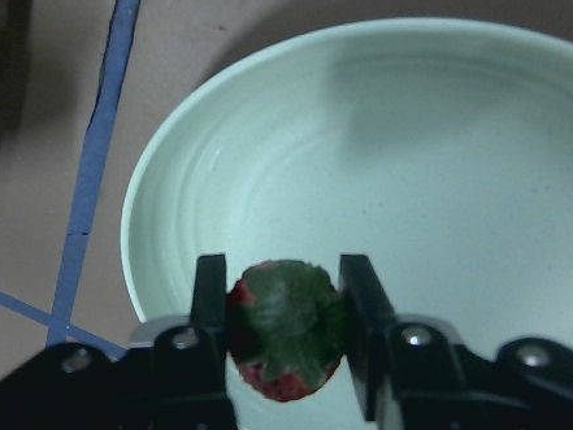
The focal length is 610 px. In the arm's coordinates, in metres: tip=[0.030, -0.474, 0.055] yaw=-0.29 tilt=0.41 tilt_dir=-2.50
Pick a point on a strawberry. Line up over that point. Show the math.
Strawberry: pixel (285, 308)
Going straight down, the gripper lands at: (285, 288)
Offset right in the picture ~ 0.004 m
Offset up in the picture ~ 0.017 m (as if seen from straight overhead; perspective puts the point's pixel below the landing spot)
Picture right, in the arm's axes = (cos(yaw), sin(yaw)) = (cos(-0.29), sin(-0.29)) = (0.958, -0.286)
Picture up, in the arm's axes = (-sin(yaw), cos(yaw)) = (0.286, 0.958)
Move = offset right * picture right + offset up * picture up = 0.004 * (0.958, -0.286) + 0.017 * (0.286, 0.958) = (0.009, 0.015) m
Target = tip + move = (0.030, -0.474) + (0.009, 0.015) = (0.039, -0.459) m
Distance to move = sqrt(0.009**2 + 0.015**2) = 0.017 m
Lined up before moving (within 0.02 m)? 0.017 < 0.02, so yes
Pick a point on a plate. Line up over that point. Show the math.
Plate: pixel (467, 152)
Going straight down, the gripper lands at: (285, 288)
Offset right in the picture ~ 0.044 m
Offset up in the picture ~ 0.018 m
Picture right, in the arm's axes = (cos(yaw), sin(yaw)) = (cos(-0.29), sin(-0.29)) = (0.958, -0.286)
Picture up, in the arm's axes = (-sin(yaw), cos(yaw)) = (0.286, 0.958)
Move = offset right * picture right + offset up * picture up = 0.044 * (0.958, -0.286) + 0.018 * (0.286, 0.958) = (0.047, 0.005) m
Target = tip + move = (0.030, -0.474) + (0.047, 0.005) = (0.077, -0.469) m
Distance to move = sqrt(0.047**2 + 0.005**2) = 0.047 m
Lined up before moving (within 0.02 m)? 0.047 >= 0.02, so no
